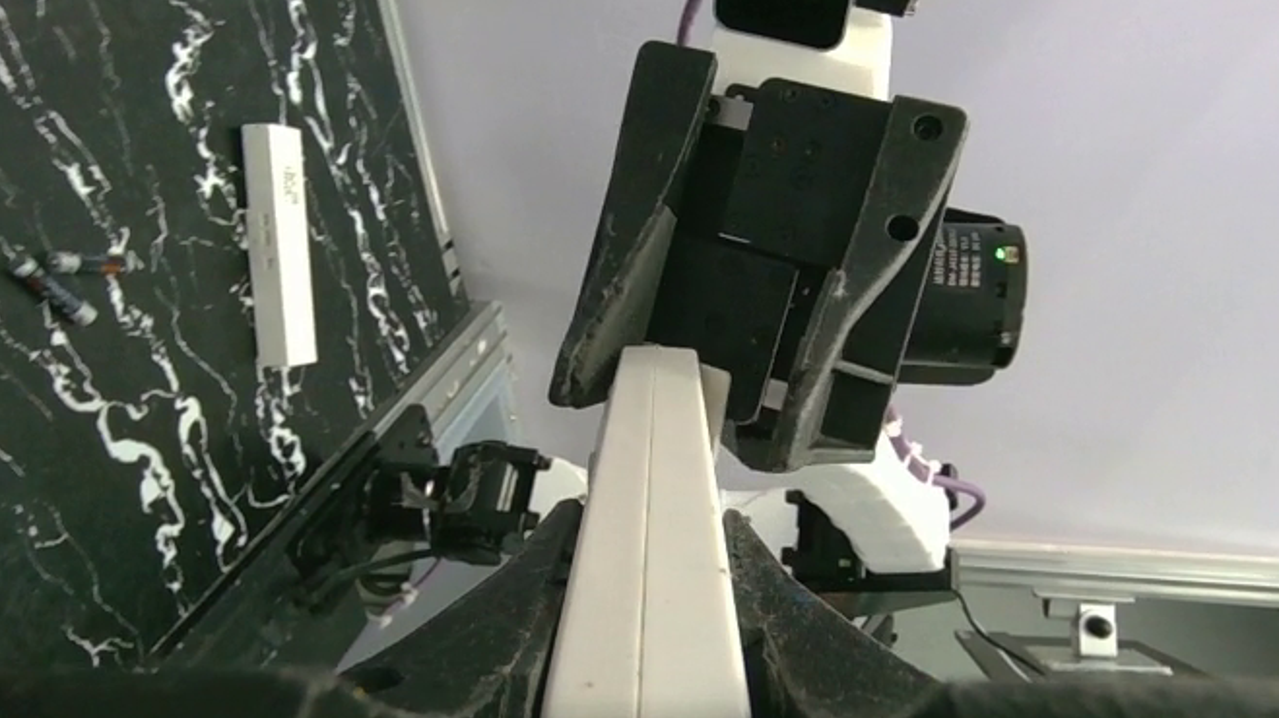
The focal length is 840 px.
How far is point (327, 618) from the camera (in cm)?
62.2
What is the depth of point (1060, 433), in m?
0.826
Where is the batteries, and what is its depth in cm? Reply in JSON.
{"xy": [59, 290], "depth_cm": 39.3}
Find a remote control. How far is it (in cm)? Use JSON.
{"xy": [649, 464], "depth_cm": 12.4}
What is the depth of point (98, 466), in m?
0.428
